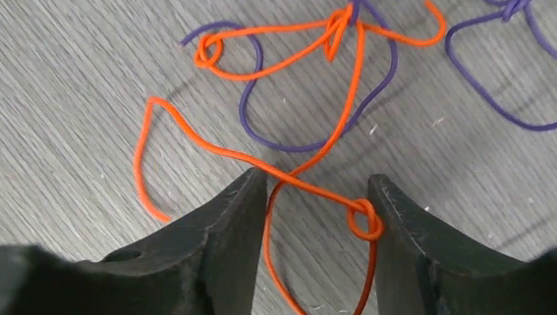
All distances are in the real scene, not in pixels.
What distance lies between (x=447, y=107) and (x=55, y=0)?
146mm

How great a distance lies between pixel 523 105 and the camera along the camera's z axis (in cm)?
13.7

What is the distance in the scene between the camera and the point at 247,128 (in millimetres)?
151

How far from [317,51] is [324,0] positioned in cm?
1.7

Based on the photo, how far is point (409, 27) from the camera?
13.9 cm

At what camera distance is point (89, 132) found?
0.166 m

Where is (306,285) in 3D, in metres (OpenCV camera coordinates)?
(0.011, 0.048, 0.162)

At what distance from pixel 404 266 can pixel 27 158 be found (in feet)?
0.489

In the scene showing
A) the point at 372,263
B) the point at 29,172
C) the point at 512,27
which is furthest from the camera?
the point at 29,172

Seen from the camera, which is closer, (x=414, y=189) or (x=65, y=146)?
(x=414, y=189)

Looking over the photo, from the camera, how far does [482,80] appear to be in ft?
0.451

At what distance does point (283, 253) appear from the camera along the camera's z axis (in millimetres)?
162

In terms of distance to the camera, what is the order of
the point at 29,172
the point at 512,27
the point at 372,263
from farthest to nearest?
1. the point at 29,172
2. the point at 372,263
3. the point at 512,27

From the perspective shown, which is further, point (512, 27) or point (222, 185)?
point (222, 185)

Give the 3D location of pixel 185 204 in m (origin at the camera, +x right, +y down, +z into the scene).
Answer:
(-0.034, 0.017, 0.165)

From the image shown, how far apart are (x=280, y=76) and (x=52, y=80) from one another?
0.280ft

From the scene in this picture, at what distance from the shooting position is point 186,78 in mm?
156

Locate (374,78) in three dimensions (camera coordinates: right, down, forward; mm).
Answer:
(34, -28, 144)

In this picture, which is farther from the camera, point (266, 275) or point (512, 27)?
point (266, 275)

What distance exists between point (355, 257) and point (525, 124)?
0.252 feet

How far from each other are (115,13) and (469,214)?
14.6cm

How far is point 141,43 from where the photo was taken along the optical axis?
15.6 centimetres

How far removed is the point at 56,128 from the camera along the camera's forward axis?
0.168 metres
